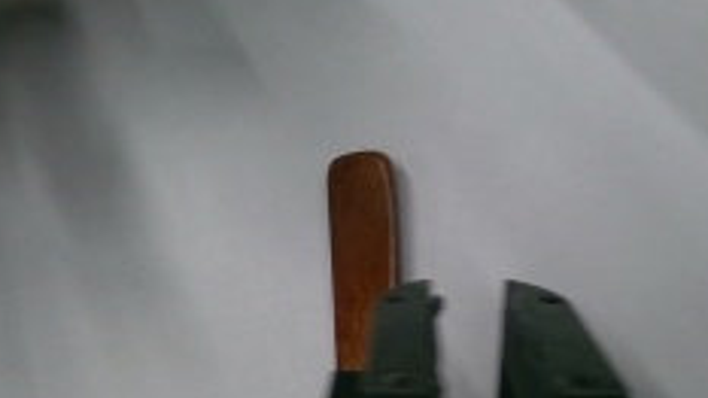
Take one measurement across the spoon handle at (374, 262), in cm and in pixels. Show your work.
Actual size ≈ 1.5 cm
Endpoints: (332, 262), (399, 262)
Apparent size = 399 - 332 = 67 px
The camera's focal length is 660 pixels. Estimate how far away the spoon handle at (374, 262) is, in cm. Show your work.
Depth = focal length · actual size / apparent size = 660 · 1.5 / 67 = 14.8 cm
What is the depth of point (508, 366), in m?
0.097
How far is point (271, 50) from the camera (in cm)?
18.7
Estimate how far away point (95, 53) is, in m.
0.201
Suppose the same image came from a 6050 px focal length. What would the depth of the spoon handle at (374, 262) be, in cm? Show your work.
Depth = focal length · actual size / apparent size = 6050 · 1.5 / 67 = 135.4 cm
